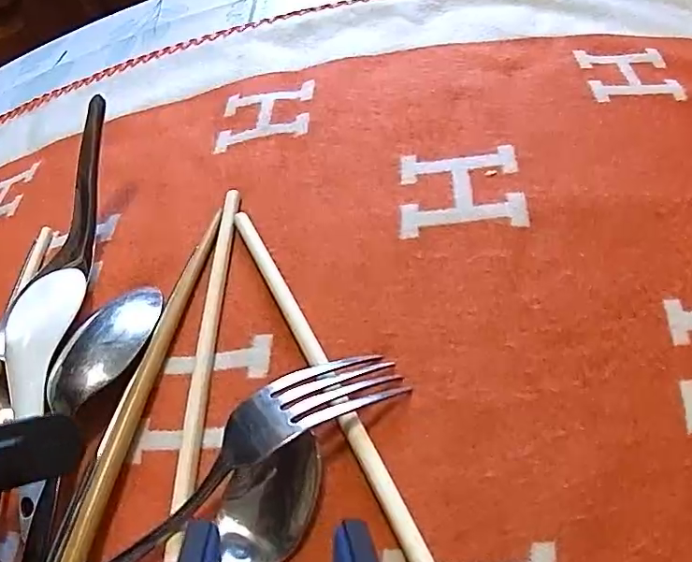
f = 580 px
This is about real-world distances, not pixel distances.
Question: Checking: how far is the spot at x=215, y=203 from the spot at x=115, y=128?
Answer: Just about 116mm.

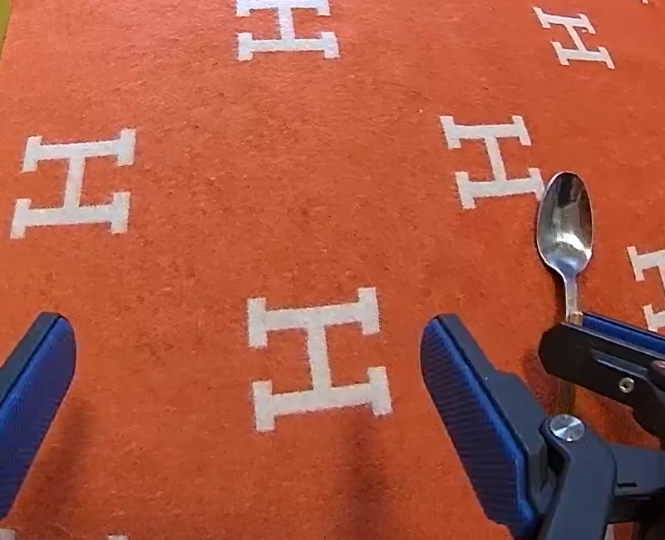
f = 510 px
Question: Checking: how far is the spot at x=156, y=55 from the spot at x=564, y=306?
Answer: Just about 203mm.

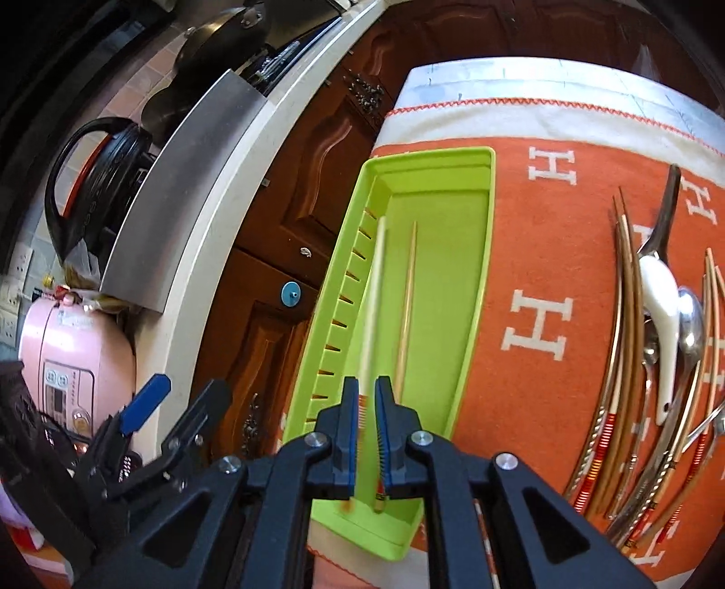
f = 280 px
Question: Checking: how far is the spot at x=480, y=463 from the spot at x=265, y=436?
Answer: Just about 398mm.

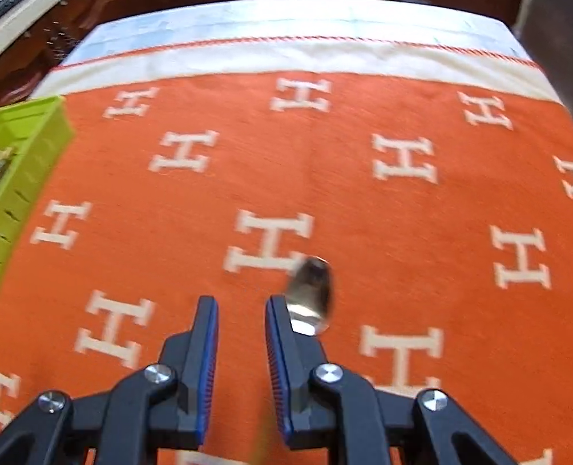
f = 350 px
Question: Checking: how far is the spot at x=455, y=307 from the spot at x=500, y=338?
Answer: Just about 37mm.

